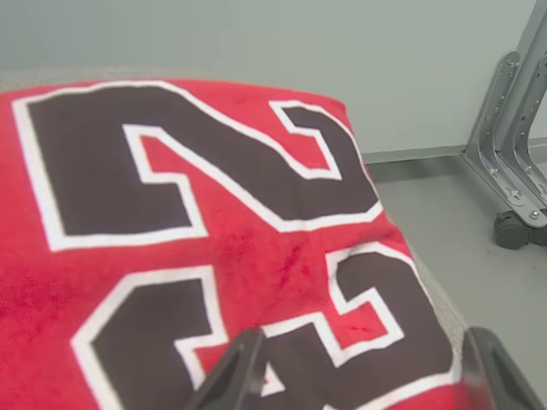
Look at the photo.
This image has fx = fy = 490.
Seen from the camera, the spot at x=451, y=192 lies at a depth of 760 millimeters.
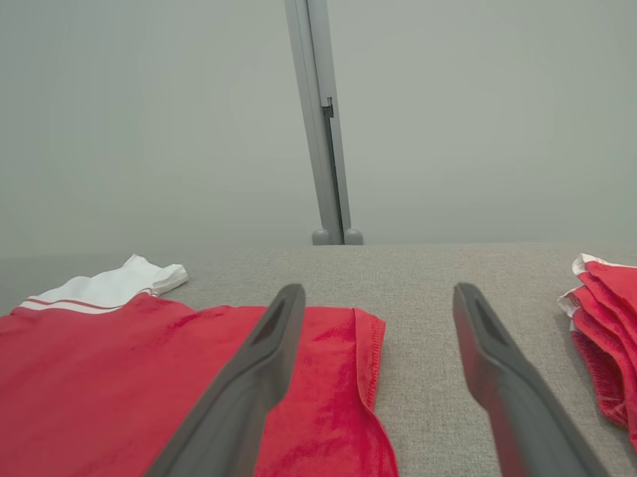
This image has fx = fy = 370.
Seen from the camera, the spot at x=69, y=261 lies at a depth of 553 millimeters.
